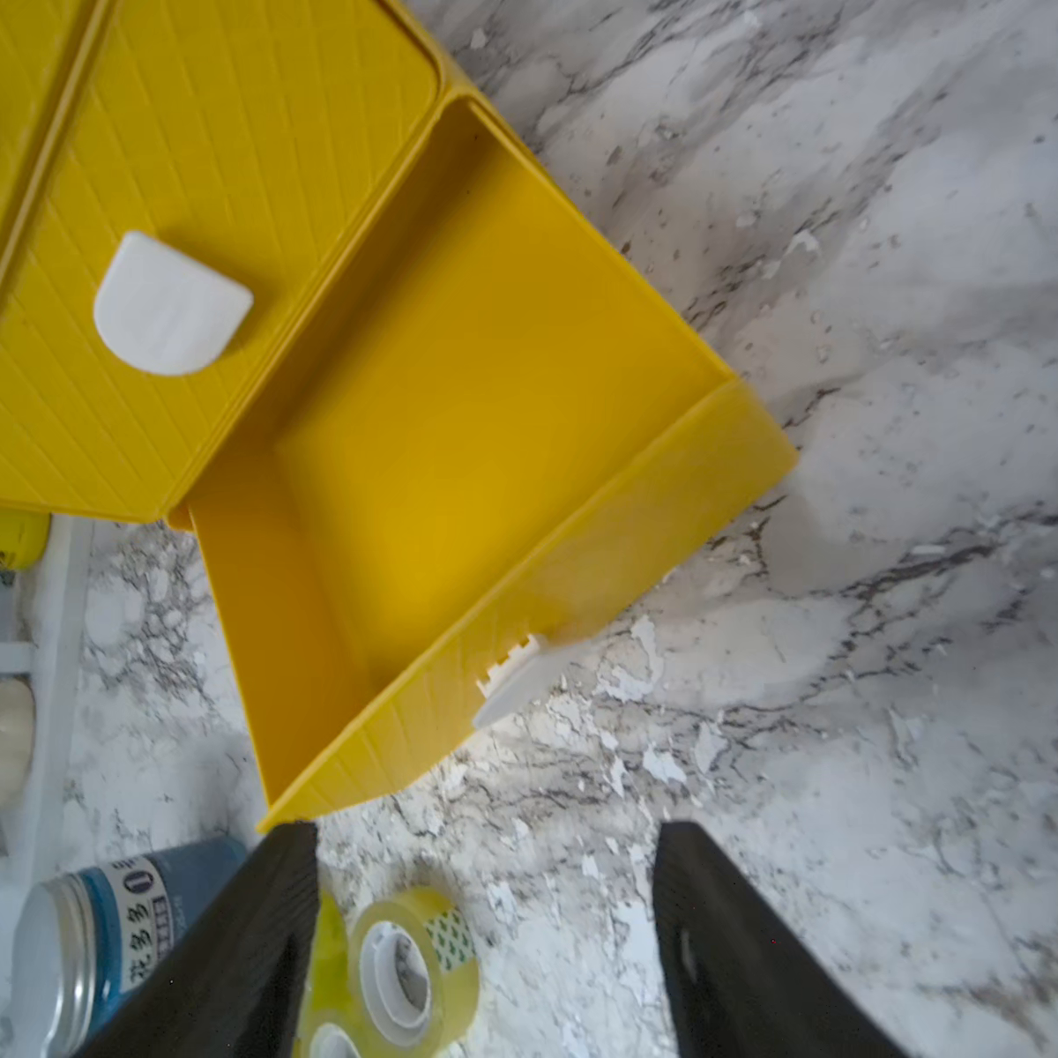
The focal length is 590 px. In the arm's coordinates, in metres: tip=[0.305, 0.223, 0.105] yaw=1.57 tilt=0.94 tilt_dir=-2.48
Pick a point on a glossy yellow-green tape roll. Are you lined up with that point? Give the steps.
Glossy yellow-green tape roll: pixel (390, 957)
Going straight down, the gripper lands at: (696, 782)
Gap right in the picture: about -0.119 m
Gap up in the picture: about -0.070 m
Picture right, in the arm's axes = (cos(yaw), sin(yaw)) = (cos(1.57), sin(1.57)) = (0.001, 1.000)
Picture up, in the arm's axes = (-sin(yaw), cos(yaw)) = (-1.000, 0.001)
Move = gap right * picture right + gap up * picture up = -0.119 * (0.001, 1.000) + (-0.070) * (-1.000, 0.001) = (0.070, -0.119) m
Target = tip + move = (0.305, 0.223) + (0.070, -0.119) = (0.375, 0.104) m
Distance to move = sqrt(0.070^2 + (-0.119)^2) = 0.138 m
Lined up (within 0.02 m)? 0.138 >= 0.02, so no
